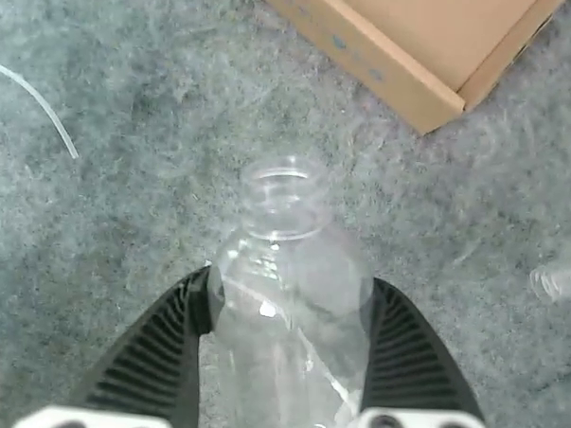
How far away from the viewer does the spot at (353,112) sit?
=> 24.0cm, roughly.
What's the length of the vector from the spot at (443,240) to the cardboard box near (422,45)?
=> Just about 11.0cm.
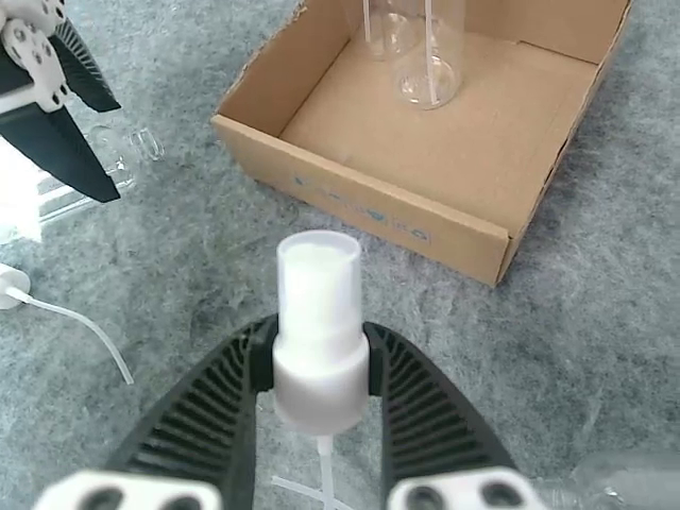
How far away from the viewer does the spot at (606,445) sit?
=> 20.5cm, roughly.
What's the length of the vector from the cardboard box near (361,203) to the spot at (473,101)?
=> Just about 11.7cm.
